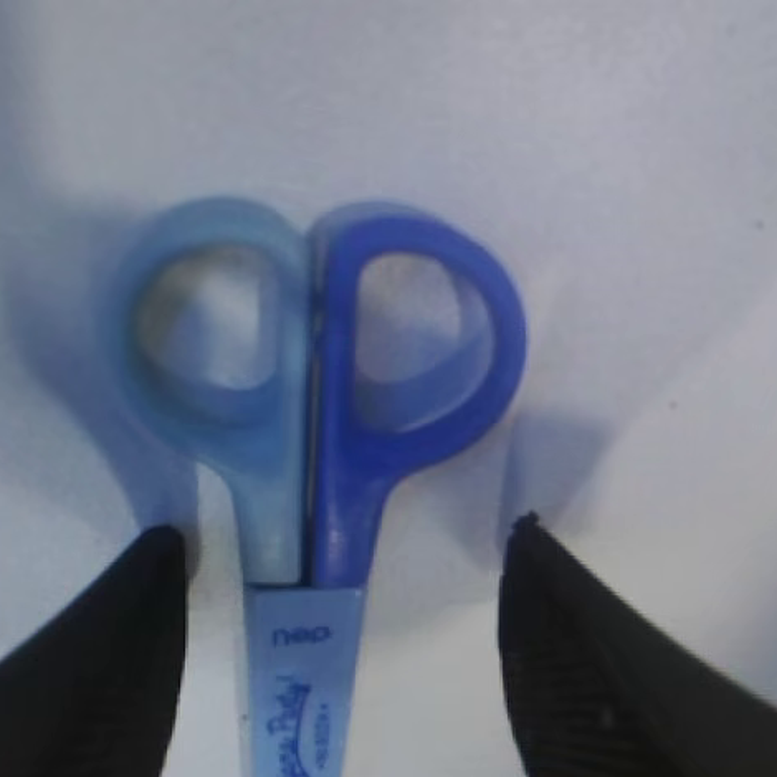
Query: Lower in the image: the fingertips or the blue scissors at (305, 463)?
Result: the fingertips
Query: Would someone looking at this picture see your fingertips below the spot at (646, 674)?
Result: no
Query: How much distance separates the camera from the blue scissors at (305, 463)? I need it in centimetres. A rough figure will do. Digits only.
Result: 11
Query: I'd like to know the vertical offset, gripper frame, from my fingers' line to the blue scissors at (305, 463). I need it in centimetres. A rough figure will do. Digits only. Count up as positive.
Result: 2
